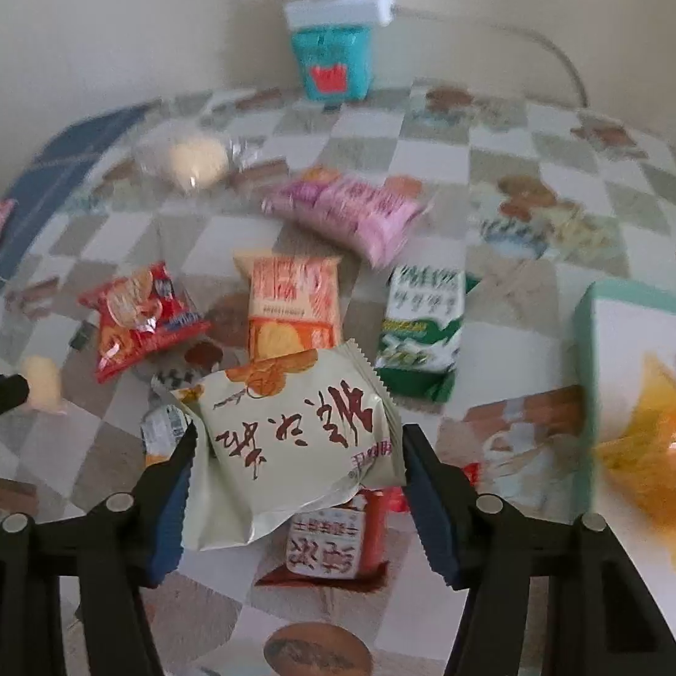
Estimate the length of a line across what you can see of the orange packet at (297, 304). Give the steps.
Actual size ≈ 4.9 cm
Edges: (249, 306), (338, 303)
Size in pixels = √((338 - 249)² + (306 - 303)²) = 89 px
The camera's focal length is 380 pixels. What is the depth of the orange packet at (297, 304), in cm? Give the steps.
Distance from the camera = focal length × actual size / size in pixels = 380 × 4.9 / 89 = 20.9 cm
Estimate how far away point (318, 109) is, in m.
0.371
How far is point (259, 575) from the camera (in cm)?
15.8
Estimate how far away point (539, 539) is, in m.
0.061
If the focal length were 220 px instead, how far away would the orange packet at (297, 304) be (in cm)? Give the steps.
Distance from the camera = focal length × actual size / size in pixels = 220 × 4.9 / 89 = 12.1 cm
